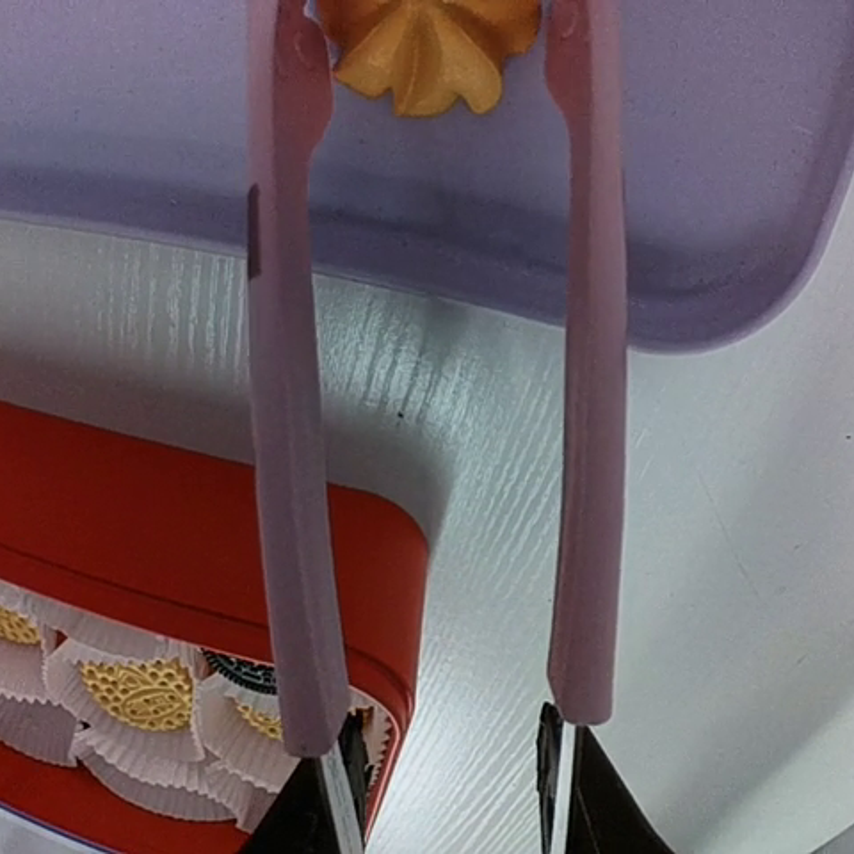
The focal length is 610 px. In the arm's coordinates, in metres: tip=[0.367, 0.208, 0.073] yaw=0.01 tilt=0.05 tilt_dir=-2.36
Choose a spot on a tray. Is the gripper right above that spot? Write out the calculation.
Tray: at (96, 114)
Where the gripper would land: (458, 489)
Offset right in the image ≈ -0.081 m
Offset up in the image ≈ 0.102 m
Image right, in the arm's axes = (cos(yaw), sin(yaw)) = (cos(0.01), sin(0.01)) = (1.000, 0.010)
Image up, in the arm's axes = (-sin(yaw), cos(yaw)) = (-0.010, 1.000)
Move = offset right × image right + offset up × image up = -0.081 × (1.000, 0.010) + 0.102 × (-0.010, 1.000) = (-0.082, 0.101) m
Target = tip + move = (0.367, 0.208) + (-0.082, 0.101) = (0.285, 0.309) m
Distance to move = √((-0.082)² + 0.101²) = 0.130 m
Lined up (within 0.02 m)? 0.130 ≥ 0.02, so no
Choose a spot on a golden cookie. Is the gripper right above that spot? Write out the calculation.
Golden cookie: at (433, 52)
Where the gripper would land: (458, 489)
Offset right in the image ≈ -0.003 m
Offset up in the image ≈ 0.104 m
Image right, in the arm's axes = (cos(yaw), sin(yaw)) = (cos(0.01), sin(0.01)) = (1.000, 0.010)
Image up, in the arm's axes = (-sin(yaw), cos(yaw)) = (-0.010, 1.000)
Move = offset right × image right + offset up × image up = -0.003 × (1.000, 0.010) + 0.104 × (-0.010, 1.000) = (-0.004, 0.104) m
Target = tip + move = (0.367, 0.208) + (-0.004, 0.104) = (0.363, 0.312) m
Distance to move = √((-0.004)² + 0.104²) = 0.104 m
Lined up (within 0.02 m)? 0.104 ≥ 0.02, so no
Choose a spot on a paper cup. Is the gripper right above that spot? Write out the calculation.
Paper cup: at (36, 728)
Where the gripper would land: (458, 489)
Offset right in the image ≈ -0.195 m
Offset up in the image ≈ -0.130 m
Image right, in the arm's axes = (cos(yaw), sin(yaw)) = (cos(0.01), sin(0.01)) = (1.000, 0.010)
Image up, in the arm's axes = (-sin(yaw), cos(yaw)) = (-0.010, 1.000)
Move = offset right × image right + offset up × image up = -0.195 × (1.000, 0.010) + (-0.130) × (-0.010, 1.000) = (-0.194, -0.132) m
Target = tip + move = (0.367, 0.208) + (-0.194, -0.132) = (0.173, 0.076) m
Distance to move = √((-0.194)² + (-0.132)²) = 0.235 m
Lined up (within 0.02 m)? 0.235 ≥ 0.02, so no
